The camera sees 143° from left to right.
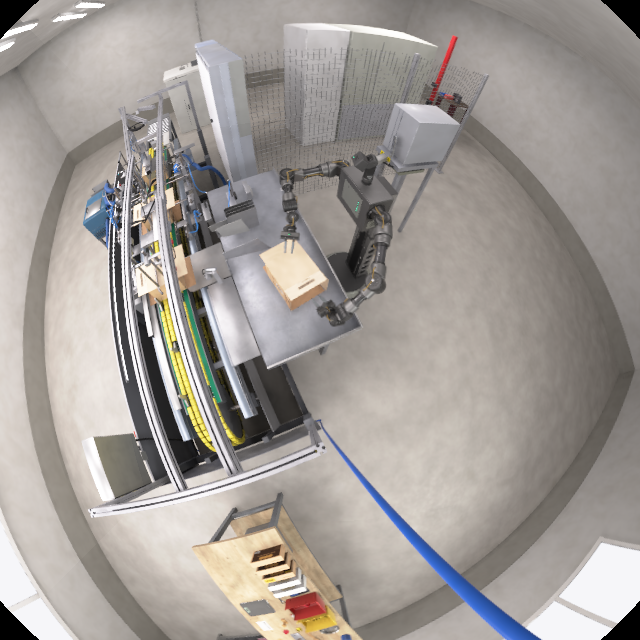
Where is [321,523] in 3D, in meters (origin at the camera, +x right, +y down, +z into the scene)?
(0.015, 1.976, 1.946)

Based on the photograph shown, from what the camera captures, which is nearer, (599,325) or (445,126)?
(445,126)

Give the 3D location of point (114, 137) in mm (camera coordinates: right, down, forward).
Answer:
(-4957, -4402, 3620)

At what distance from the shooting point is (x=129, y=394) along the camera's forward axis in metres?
1.408

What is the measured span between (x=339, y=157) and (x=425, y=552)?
4.308 metres

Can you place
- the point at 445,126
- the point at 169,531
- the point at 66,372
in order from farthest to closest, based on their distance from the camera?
the point at 66,372
the point at 169,531
the point at 445,126

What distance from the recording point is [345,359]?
248.6cm

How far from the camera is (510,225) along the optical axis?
335.9 cm

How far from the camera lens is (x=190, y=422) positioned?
4.795ft

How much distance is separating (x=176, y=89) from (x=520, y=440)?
7.497m

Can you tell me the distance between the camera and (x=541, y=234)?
11.251 ft

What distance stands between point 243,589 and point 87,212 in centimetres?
358.4

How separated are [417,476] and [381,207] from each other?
8.056 feet

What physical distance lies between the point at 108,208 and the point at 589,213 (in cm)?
726.0

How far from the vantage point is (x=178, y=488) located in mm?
698

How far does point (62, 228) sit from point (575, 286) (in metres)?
9.776

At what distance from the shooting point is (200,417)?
1358 mm

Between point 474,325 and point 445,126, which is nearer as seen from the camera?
point 445,126

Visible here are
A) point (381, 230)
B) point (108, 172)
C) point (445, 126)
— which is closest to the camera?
point (381, 230)

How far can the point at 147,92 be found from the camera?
10.333 ft

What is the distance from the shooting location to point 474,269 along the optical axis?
2962mm

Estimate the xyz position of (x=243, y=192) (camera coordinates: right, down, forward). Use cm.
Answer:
(-65.5, -109.2, 194.6)

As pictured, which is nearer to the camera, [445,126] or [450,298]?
[445,126]
